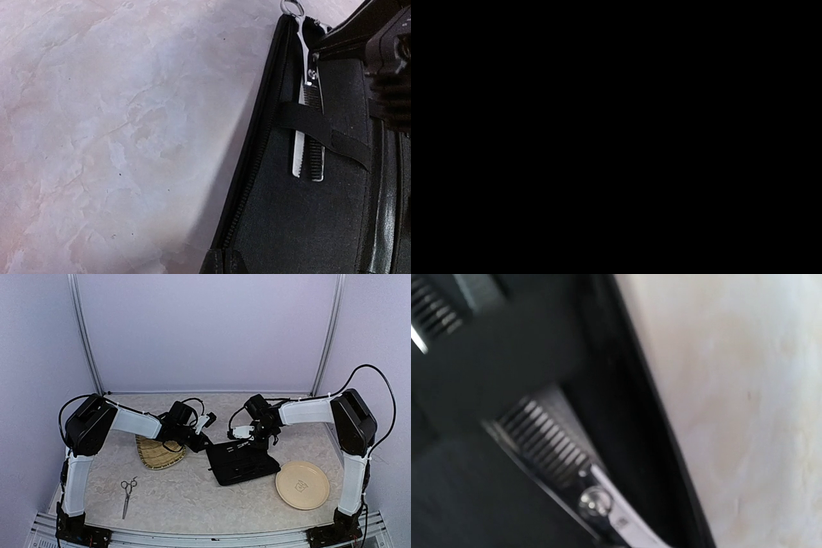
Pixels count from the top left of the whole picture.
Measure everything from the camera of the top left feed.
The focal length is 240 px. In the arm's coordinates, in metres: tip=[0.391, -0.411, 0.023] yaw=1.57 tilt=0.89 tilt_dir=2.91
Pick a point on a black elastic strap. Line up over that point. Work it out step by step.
Black elastic strap: at (322, 129)
Going straight down, the gripper lands at: (216, 258)
Error right in the image ≈ 0.066 m
Error up in the image ≈ 0.069 m
Image right, in the arm's axes = (cos(yaw), sin(yaw)) = (cos(1.57), sin(1.57)) = (0.001, 1.000)
Image up, in the arm's axes = (-sin(yaw), cos(yaw)) = (-1.000, 0.001)
Move = error right × image right + error up × image up = 0.066 × (0.001, 1.000) + 0.069 × (-1.000, 0.001) = (-0.069, 0.066) m
New position = tip + move = (0.391, -0.411) + (-0.069, 0.066) = (0.322, -0.345) m
Length of the move = √((-0.069)² + 0.066²) = 0.095 m
Lined up to begin with (within 0.02 m)? 0.095 ≥ 0.02, so no
